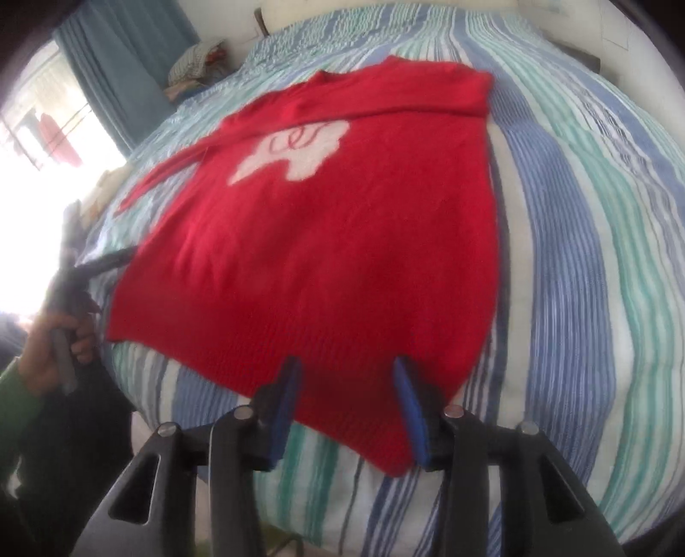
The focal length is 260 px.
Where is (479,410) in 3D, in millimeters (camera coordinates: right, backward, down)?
(59, -97, 51)

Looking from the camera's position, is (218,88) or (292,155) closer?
(292,155)

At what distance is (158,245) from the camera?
0.226 metres

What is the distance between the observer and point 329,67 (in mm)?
400

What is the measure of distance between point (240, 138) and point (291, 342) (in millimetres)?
318

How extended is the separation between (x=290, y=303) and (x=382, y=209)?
0.251ft

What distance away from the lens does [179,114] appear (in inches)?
34.41

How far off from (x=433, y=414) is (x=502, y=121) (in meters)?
0.254

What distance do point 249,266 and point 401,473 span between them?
146 mm

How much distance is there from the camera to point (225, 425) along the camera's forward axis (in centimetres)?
6.9

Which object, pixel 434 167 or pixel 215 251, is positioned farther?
pixel 215 251

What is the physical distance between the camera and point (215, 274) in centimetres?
16.9

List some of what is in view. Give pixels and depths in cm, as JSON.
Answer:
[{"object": "red sweater", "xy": [326, 240], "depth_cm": 15.1}]

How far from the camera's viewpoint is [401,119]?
0.653 feet

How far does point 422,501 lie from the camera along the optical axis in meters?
0.089

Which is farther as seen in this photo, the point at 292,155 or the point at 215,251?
the point at 292,155

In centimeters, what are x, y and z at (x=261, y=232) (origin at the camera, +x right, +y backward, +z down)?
(-5.7, -17.1, -4.2)

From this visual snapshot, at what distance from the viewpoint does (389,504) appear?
0.307 feet
